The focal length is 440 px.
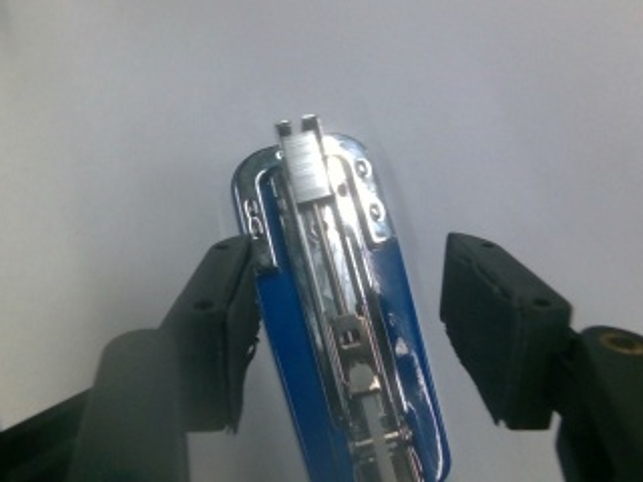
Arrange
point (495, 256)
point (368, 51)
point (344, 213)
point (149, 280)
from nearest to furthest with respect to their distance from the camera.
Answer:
point (495, 256), point (344, 213), point (149, 280), point (368, 51)

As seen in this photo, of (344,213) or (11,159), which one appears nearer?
(344,213)

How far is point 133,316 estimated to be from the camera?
0.165 meters

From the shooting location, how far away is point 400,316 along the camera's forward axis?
15.2cm

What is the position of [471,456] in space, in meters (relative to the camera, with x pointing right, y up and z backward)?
(0.052, -0.076, -0.153)

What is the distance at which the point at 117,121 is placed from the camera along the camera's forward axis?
0.183 meters

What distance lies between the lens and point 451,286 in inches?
3.80

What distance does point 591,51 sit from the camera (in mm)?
189

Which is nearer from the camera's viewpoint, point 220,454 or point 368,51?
point 220,454

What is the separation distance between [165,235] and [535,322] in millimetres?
140

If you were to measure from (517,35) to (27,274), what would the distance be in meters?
0.227

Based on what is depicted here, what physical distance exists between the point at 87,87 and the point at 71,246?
0.233ft

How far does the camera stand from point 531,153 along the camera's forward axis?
179mm

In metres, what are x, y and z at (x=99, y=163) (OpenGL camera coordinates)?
(-0.092, 0.032, -0.179)

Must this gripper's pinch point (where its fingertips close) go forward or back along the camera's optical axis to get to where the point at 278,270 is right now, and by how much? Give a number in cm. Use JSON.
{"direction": "forward", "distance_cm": 4.0}

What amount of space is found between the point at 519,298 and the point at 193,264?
0.126 meters

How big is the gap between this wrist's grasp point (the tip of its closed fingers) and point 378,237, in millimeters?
45

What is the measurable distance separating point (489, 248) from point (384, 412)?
0.062 m

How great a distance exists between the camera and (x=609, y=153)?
7.03 inches

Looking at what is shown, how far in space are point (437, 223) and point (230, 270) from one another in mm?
108

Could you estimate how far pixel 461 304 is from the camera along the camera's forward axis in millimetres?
92

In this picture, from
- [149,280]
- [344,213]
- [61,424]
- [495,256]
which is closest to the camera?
[61,424]

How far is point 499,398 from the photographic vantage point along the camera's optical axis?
0.255 feet

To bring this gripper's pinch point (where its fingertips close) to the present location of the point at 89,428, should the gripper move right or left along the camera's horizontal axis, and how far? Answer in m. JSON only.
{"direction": "left", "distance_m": 0.033}

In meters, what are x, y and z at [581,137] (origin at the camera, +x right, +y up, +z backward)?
(0.106, 0.042, -0.180)

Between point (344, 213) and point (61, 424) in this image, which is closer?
point (61, 424)

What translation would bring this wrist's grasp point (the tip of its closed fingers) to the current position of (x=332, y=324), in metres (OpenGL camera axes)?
(-0.003, -0.019, -0.022)
